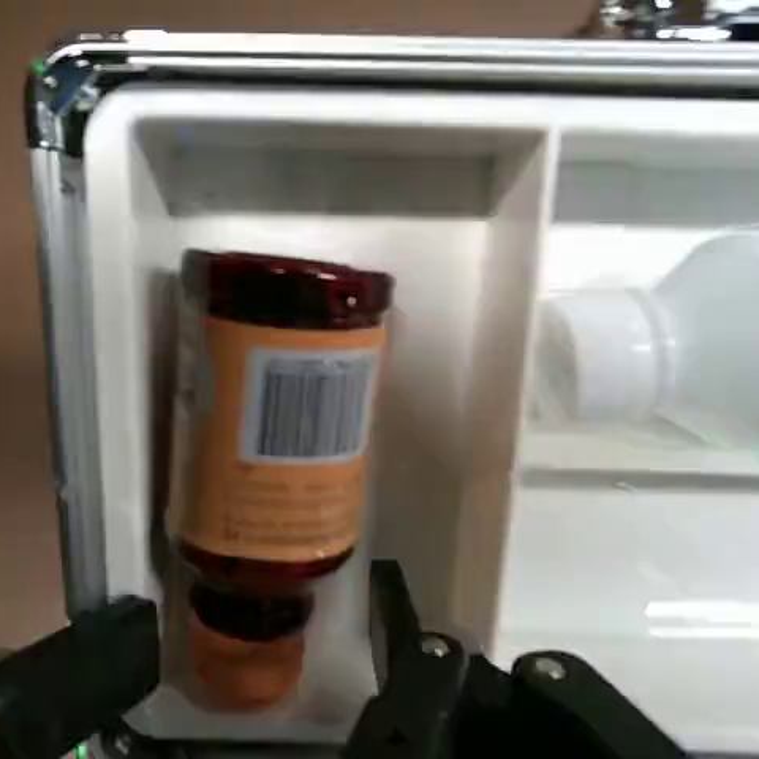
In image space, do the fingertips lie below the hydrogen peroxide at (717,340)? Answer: Yes.
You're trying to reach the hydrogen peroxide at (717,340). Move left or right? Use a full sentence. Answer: To reach the hydrogen peroxide at (717,340), the hand has to go right.
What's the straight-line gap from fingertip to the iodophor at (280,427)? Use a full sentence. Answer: Distance from the claw tips to the iodophor at (280,427) is estimated at 5.9 cm.
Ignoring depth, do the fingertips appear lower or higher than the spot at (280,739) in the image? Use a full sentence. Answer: The fingertips are higher in the image.
